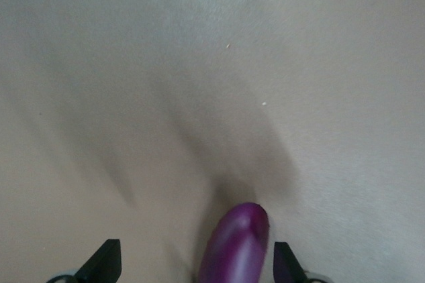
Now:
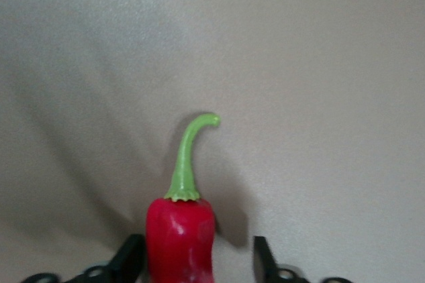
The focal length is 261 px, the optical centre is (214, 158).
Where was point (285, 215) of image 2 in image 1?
out of view
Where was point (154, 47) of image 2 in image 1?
[290, 219]
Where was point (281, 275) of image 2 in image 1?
on the gripper
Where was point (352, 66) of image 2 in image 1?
out of view
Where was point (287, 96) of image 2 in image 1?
[408, 266]
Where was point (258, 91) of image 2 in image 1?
[378, 259]
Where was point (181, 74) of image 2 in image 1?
[310, 240]
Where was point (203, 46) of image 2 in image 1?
[331, 221]
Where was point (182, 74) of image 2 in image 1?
[311, 240]
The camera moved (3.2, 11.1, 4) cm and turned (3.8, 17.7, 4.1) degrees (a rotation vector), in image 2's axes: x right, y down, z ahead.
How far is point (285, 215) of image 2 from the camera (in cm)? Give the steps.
In image 1: out of view, so can't triangulate
Depth: about 16.2 cm
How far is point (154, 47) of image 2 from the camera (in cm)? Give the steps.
In image 1: (290, 219)
Lens distortion: small
Without the rotation = (290, 219) rotated by (-3.8, -17.7, -4.1) degrees = (213, 232)
Parallax in y = 232 - 47 = 185 px
Pixels from centre = 232 - 158 = 74 px
Depth = (focal length * move down - pixels from centre * move ahead) / parallax = (261 * 11.1 - 74 * 4) / 185 = (2897.1 - 296) / 185 = 2601.1 / 185 = 14.1 cm
